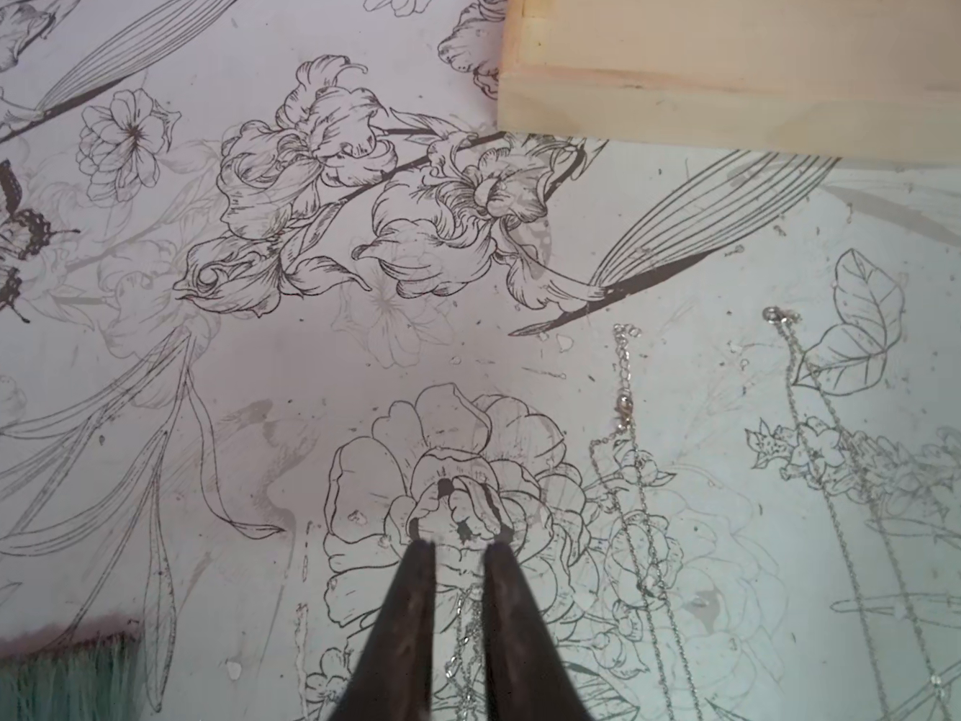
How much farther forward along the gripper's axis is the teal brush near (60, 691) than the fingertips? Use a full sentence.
The axial distance from the jaws to the teal brush near (60, 691) is 3 centimetres.

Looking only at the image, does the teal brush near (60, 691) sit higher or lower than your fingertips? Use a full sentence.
In the image, the teal brush near (60, 691) appears lower than the fingertips.

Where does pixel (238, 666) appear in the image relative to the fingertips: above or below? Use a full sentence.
In the image, pixel (238, 666) is below the fingertips.

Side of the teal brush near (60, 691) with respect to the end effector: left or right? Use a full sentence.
With the gripper as reference, the teal brush near (60, 691) sits to the left.

